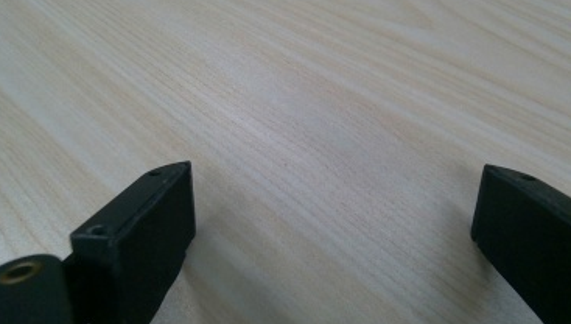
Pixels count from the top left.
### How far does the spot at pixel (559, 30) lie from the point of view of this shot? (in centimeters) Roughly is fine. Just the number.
14

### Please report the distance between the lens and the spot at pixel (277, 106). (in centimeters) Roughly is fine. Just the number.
12

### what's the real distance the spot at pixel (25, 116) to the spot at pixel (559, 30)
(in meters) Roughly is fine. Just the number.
0.22

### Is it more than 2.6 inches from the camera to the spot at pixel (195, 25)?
Yep.

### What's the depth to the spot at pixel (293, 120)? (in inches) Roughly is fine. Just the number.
5

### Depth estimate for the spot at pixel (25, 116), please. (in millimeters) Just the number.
127

